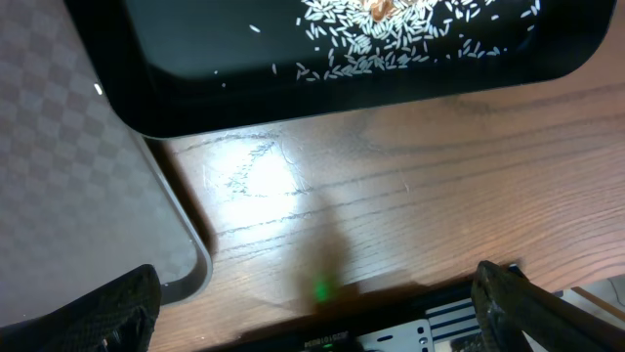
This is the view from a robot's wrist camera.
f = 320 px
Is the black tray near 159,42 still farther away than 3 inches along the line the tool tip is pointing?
yes
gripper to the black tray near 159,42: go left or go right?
left
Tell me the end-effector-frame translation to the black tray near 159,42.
3.6 inches to the left, 2.5 inches up, 5.2 inches forward
